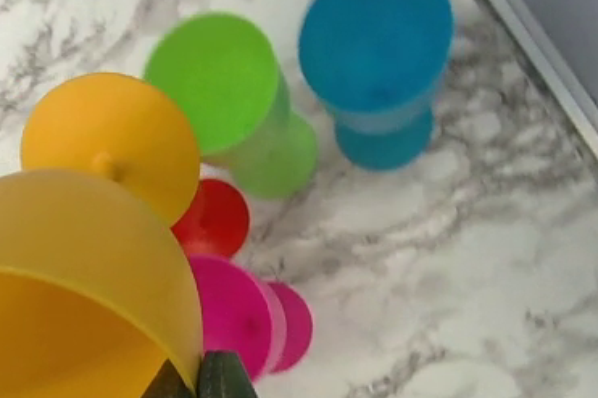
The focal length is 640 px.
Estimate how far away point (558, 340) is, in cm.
45.2
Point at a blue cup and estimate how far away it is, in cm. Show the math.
Pixel: (377, 29)
Endpoints: (299, 48), (442, 78)
Apparent size = sqrt((442 - 299)^2 + (78 - 48)^2) = 146 px
Actual size ≈ 7.9 cm
Depth = focal length * actual size / apparent size = 640 * 7.9 / 146 = 34.6 cm
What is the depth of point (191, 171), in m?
0.258
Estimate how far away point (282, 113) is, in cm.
37.7
